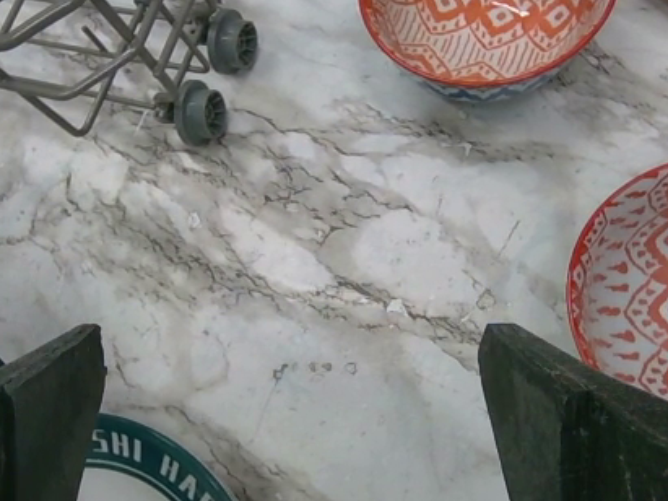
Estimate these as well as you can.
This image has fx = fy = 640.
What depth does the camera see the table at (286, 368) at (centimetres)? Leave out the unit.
31.8

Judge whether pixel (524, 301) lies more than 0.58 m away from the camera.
No.

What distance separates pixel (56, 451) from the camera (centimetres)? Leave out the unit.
11.8

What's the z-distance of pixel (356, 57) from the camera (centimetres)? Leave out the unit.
36.6

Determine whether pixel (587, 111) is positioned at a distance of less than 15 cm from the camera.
No.

